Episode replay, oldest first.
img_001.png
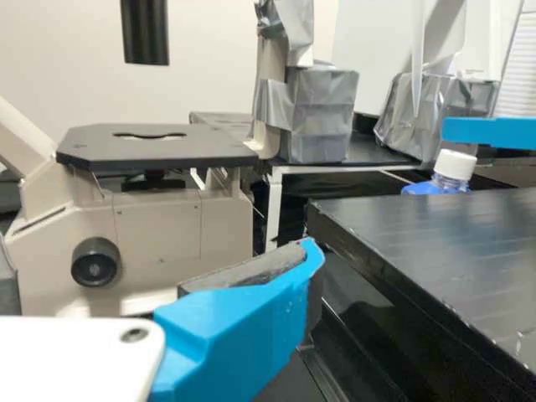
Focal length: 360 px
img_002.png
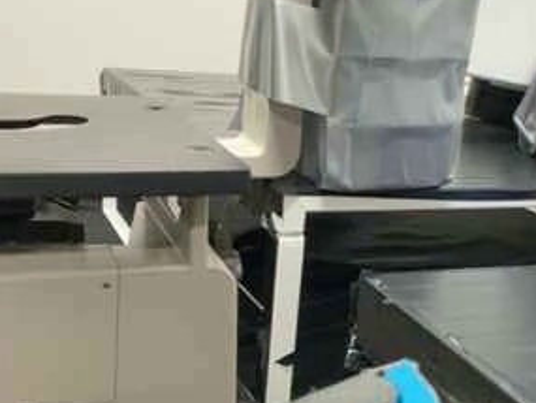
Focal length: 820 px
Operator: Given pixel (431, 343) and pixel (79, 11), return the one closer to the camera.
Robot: Pixel (431, 343)
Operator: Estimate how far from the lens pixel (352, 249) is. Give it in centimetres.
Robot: About 62.1 cm
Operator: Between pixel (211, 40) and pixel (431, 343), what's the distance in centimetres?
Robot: About 100.2 cm
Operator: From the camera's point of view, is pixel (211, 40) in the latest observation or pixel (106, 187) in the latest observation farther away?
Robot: Pixel (211, 40) in the latest observation
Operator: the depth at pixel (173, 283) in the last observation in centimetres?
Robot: About 40.8 cm
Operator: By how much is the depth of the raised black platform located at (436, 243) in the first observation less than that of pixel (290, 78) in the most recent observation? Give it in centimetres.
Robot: 15.8 cm
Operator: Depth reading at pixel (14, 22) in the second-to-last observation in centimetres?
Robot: About 96.1 cm
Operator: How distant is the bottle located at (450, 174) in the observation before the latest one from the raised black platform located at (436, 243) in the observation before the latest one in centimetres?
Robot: About 18.6 cm
